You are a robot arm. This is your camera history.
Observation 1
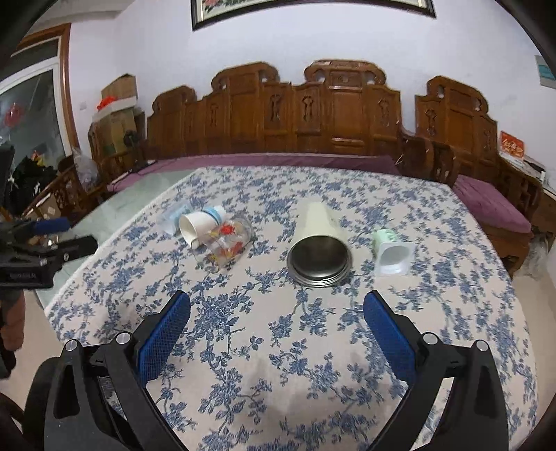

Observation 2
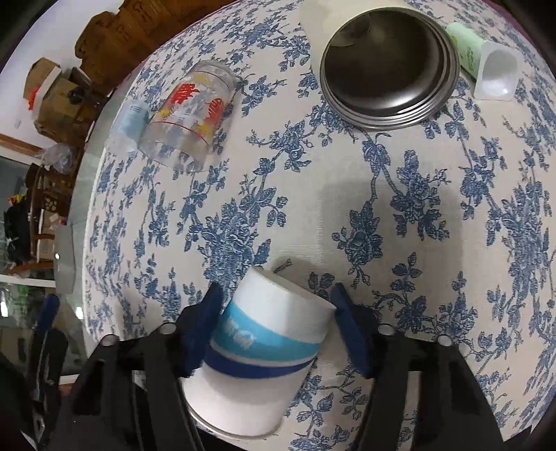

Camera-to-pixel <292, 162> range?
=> Around 149 millimeters.
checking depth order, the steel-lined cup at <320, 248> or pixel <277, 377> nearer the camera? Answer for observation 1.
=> Pixel <277, 377> is nearer the lens.
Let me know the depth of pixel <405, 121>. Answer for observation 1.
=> About 1049 millimeters from the camera.
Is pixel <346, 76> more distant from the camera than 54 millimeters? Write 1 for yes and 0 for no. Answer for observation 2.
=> 1
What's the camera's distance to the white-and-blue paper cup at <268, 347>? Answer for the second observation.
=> Estimated at 84 millimeters.
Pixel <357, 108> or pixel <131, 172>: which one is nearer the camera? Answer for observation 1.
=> Pixel <357, 108> is nearer the lens.
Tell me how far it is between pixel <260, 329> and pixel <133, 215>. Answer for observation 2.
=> It comes to 238 millimeters.
